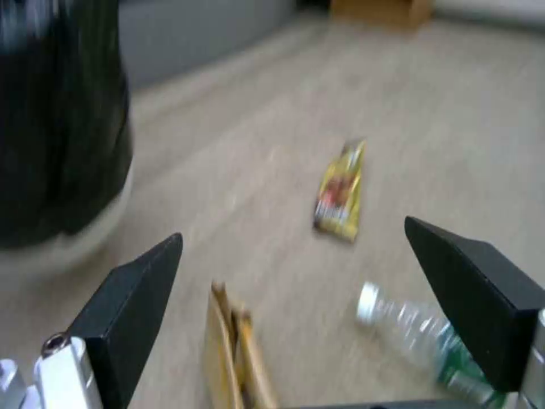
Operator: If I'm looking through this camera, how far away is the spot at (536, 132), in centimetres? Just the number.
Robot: 70.0
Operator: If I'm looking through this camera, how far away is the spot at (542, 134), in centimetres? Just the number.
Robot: 69.2
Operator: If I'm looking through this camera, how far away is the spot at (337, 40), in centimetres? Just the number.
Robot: 119.4
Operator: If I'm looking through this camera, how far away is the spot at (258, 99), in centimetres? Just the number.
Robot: 79.8
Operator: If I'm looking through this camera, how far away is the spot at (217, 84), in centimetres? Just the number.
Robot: 86.9
